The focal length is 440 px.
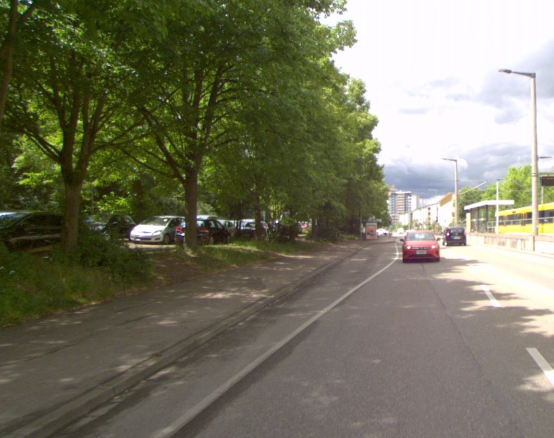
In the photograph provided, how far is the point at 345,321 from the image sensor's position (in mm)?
7944

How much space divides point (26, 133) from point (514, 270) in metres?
14.1

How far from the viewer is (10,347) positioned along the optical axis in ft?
23.3

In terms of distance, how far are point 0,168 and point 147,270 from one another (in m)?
37.4

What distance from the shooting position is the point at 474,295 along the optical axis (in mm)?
9417

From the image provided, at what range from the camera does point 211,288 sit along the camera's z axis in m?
12.5

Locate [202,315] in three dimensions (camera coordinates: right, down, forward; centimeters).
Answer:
(-123, 180, 891)

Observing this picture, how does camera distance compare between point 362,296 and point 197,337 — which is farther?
point 362,296

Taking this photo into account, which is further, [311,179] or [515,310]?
[311,179]

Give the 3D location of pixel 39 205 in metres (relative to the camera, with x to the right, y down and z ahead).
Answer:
(-17.41, -0.96, 42.04)

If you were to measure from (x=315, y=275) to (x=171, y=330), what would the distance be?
8351 mm

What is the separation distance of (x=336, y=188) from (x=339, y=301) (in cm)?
1413

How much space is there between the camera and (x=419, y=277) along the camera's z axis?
13.7 meters

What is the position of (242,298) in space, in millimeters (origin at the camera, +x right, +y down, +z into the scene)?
(-644, 1843, 10813)

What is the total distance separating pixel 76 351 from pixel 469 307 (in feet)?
21.3

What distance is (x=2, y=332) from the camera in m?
7.88

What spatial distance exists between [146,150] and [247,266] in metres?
5.94

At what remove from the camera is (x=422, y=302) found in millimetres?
9298

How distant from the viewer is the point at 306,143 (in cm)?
1712

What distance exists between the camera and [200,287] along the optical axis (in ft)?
41.8

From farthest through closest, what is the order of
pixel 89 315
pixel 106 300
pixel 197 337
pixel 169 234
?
pixel 169 234, pixel 106 300, pixel 89 315, pixel 197 337

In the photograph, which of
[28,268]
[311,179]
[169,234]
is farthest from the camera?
[169,234]

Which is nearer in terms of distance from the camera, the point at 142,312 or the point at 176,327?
the point at 176,327
